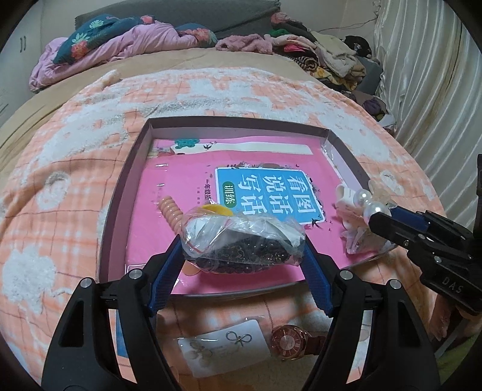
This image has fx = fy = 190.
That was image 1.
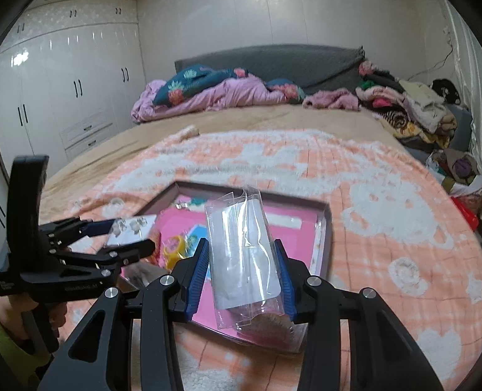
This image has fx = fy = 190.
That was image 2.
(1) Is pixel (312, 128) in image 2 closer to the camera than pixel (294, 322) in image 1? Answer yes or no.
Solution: no
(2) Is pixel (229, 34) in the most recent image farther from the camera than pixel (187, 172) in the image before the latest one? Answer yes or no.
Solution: yes
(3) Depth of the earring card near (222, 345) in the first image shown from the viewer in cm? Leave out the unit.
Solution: 10.0
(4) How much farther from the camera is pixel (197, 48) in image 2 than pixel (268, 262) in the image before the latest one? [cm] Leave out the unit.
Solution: 175.4
